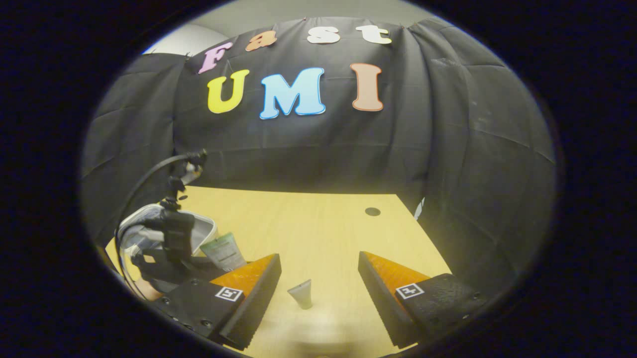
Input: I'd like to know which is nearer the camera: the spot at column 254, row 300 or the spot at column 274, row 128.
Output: The spot at column 254, row 300.
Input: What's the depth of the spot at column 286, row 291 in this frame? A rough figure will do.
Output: Roughly 269 mm.
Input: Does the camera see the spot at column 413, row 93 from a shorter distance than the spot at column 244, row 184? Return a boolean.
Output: True
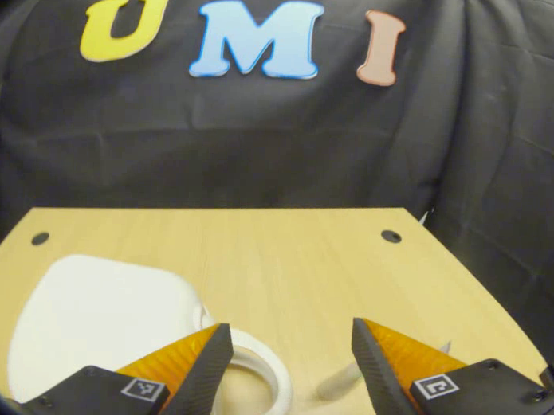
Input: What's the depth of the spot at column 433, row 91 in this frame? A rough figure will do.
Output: Roughly 597 mm.
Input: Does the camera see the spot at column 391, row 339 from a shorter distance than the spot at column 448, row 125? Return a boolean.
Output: True
